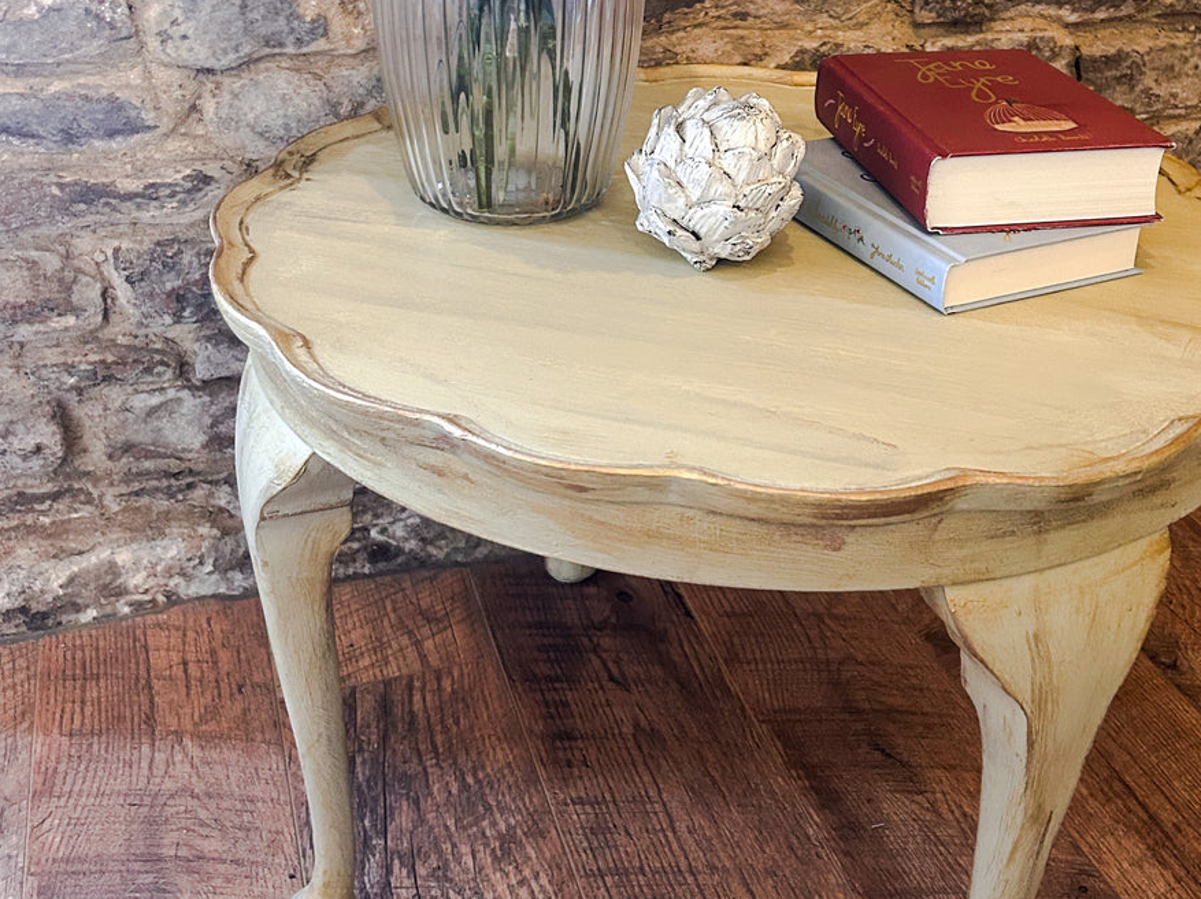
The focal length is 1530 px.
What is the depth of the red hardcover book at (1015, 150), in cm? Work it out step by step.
Edges: (834, 139), (1171, 141)
Real span ≈ 25.9 cm
Apparent span = sqrt((1171 - 834)^2 + (141 - 139)^2) = 337 px
Depth = focal length * real span / apparent span = 1530 * 25.9 / 337 = 117.6 cm
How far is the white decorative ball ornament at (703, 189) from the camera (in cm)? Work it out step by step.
Edges: (713, 87), (711, 266)
Real span ≈ 13.3 cm
Apparent span = sqrt((713 - 711)^2 + (266 - 87)^2) = 179 px
Depth = focal length * real span / apparent span = 1530 * 13.3 / 179 = 113.7 cm
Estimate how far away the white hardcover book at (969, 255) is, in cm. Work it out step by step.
Edges: (798, 181), (1134, 270)
Real span ≈ 26.8 cm
Apparent span = sqrt((1134 - 798)^2 + (270 - 181)^2) = 348 px
Depth = focal length * real span / apparent span = 1530 * 26.8 / 348 = 117.8 cm
